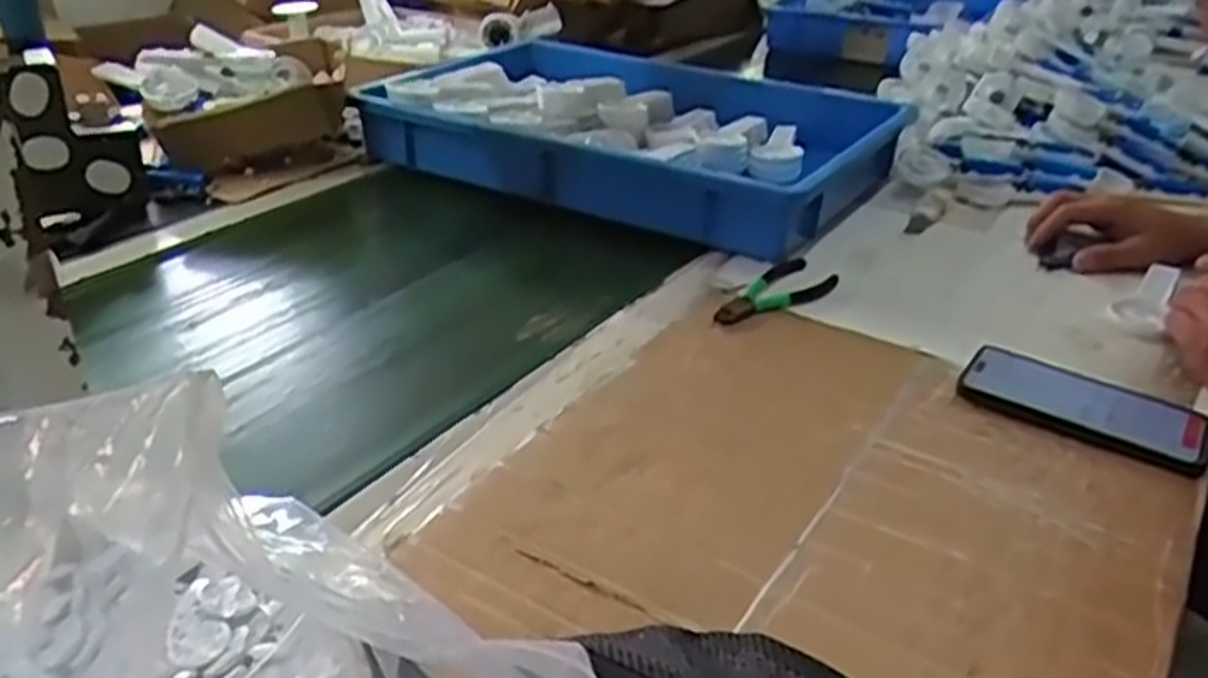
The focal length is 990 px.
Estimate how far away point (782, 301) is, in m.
0.854
